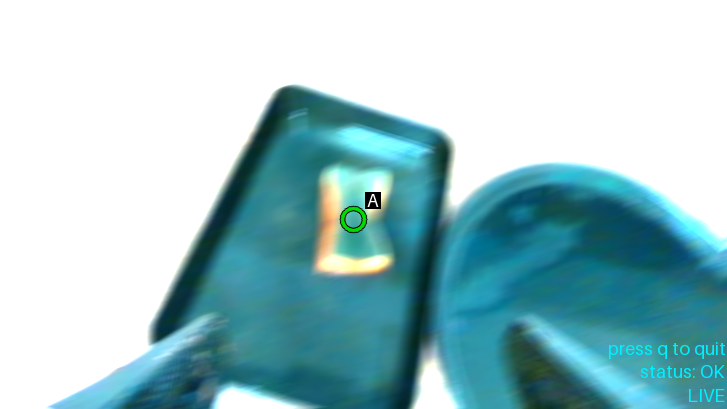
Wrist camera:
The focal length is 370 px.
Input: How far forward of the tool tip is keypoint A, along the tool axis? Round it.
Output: approximately 21 cm
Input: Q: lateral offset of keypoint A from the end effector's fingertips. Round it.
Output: 1 cm to the left
